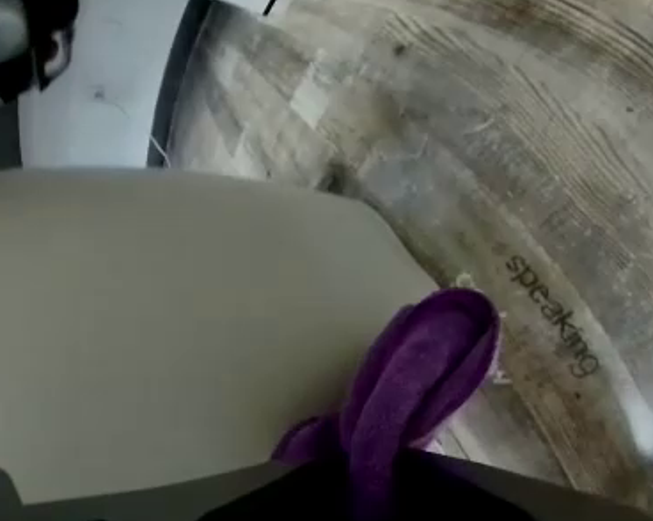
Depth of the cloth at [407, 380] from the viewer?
3.4 inches
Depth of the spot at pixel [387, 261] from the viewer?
9.6 inches
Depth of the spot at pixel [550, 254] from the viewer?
6.8 inches
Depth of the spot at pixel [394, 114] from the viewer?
11.4 inches
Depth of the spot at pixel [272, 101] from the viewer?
19.5 inches
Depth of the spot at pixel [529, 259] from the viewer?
7.3 inches
